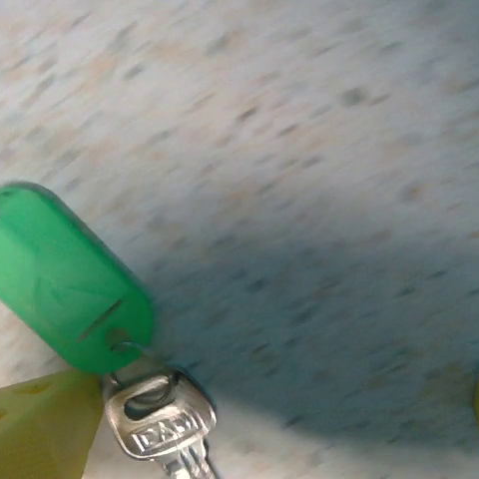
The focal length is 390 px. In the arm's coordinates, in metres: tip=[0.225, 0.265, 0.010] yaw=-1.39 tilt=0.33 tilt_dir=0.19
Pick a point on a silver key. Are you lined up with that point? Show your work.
Silver key: at (168, 434)
Where the gripper would land: (287, 387)
Offset right in the picture ≈ -0.030 m
Offset up in the picture ≈ -0.012 m
Picture right, in the arm's axes = (cos(yaw), sin(yaw)) = (cos(-1.39), sin(-1.39)) = (0.180, -0.984)
Picture up, in the arm's axes = (-sin(yaw), cos(yaw)) = (0.984, 0.180)
Move = offset right · picture right + offset up · picture up = -0.030 · (0.180, -0.984) + (-0.012) · (0.984, 0.180) = (-0.017, 0.027) m
Goal = tip + move = (0.225, 0.265) + (-0.017, 0.027) = (0.208, 0.292) m
Length of the move = √((-0.017)² + 0.027²) = 0.032 m
Lined up (within 0.02 m)? 0.032 ≥ 0.02, so no
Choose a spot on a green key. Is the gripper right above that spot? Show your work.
Green key: at (28, 248)
Where the gripper would land: (287, 387)
Offset right in the picture ≈ -0.058 m
Offset up in the picture ≈ 0.035 m
Picture right, in the arm's axes = (cos(yaw), sin(yaw)) = (cos(-1.39), sin(-1.39)) = (0.180, -0.984)
Picture up, in the arm's axes = (-sin(yaw), cos(yaw)) = (0.984, 0.180)
Move = offset right · picture right + offset up · picture up = -0.058 · (0.180, -0.984) + 0.035 · (0.984, 0.180) = (0.024, 0.063) m
Goal = tip + move = (0.225, 0.265) + (0.024, 0.063) = (0.249, 0.328) m
Length of the move = √(0.024² + 0.063²) = 0.067 m
Lined up (within 0.02 m)? 0.067 ≥ 0.02, so no
